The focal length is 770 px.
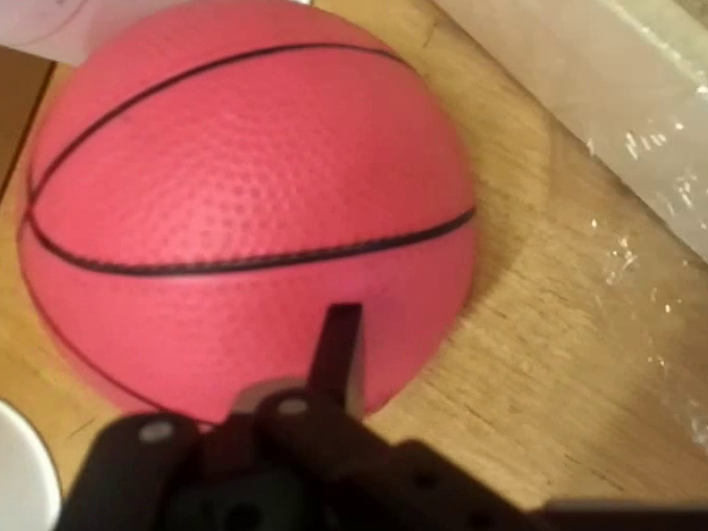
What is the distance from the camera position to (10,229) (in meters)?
0.33

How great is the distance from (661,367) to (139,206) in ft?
0.53

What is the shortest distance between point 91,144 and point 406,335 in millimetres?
84

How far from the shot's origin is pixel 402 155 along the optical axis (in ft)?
0.59

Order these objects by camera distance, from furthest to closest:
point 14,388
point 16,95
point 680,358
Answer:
point 14,388 → point 16,95 → point 680,358

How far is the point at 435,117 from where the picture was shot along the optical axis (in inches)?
7.73

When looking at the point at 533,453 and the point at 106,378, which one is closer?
the point at 106,378

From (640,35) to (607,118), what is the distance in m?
0.03

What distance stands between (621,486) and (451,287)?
10.1 cm

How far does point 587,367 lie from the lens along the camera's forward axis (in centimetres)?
24.2

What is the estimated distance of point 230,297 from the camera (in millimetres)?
167

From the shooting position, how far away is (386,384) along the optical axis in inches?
7.67

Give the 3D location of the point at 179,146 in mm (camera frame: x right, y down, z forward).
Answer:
(-37, -26, 167)

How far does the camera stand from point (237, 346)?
6.73 inches

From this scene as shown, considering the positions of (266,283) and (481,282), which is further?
(481,282)

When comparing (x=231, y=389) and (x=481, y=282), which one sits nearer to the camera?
(x=231, y=389)

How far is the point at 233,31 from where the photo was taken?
7.04 inches

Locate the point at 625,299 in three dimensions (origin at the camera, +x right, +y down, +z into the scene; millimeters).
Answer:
(85, 11, 234)

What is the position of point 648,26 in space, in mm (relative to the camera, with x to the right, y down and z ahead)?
(72, -58, 179)

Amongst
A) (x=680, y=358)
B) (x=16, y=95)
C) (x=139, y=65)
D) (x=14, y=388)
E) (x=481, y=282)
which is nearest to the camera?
(x=139, y=65)

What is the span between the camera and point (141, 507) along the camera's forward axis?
97 mm

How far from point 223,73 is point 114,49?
0.03 meters

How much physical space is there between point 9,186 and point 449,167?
0.21 metres
